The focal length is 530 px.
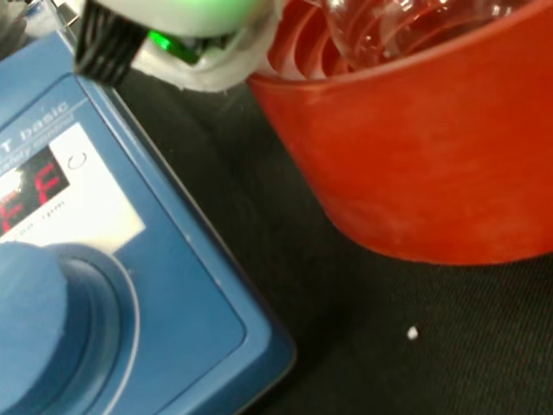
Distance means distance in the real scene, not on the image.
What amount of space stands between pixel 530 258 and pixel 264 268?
0.06 meters

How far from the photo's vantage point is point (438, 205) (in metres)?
0.10

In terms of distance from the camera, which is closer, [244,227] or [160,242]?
[160,242]

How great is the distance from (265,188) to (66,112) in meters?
0.06

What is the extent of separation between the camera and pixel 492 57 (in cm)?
7.7

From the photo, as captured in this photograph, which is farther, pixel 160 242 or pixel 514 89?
pixel 160 242

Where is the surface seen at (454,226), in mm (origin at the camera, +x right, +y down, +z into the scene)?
(34, 4, 101)

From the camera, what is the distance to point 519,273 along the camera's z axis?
0.334 ft

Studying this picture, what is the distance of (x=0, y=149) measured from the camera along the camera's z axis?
13.2 cm

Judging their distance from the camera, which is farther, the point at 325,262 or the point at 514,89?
the point at 325,262

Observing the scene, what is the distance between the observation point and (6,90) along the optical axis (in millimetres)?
143

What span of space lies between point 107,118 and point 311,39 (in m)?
0.05

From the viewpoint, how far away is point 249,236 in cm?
14.9

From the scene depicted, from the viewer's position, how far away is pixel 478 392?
0.296 ft

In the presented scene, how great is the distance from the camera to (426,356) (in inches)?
3.90

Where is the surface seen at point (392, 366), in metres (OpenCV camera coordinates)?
(0.022, 0.030, 0.101)

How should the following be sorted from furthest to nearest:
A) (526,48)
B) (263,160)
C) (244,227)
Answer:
(263,160)
(244,227)
(526,48)

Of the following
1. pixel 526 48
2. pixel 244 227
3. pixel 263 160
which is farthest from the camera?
pixel 263 160

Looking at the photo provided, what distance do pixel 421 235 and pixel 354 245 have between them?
2.3 cm

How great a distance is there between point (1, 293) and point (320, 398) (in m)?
0.06

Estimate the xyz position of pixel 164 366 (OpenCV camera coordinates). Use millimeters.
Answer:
(-19, 27, 90)

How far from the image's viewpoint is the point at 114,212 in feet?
0.35

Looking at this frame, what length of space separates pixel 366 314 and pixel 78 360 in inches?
2.24
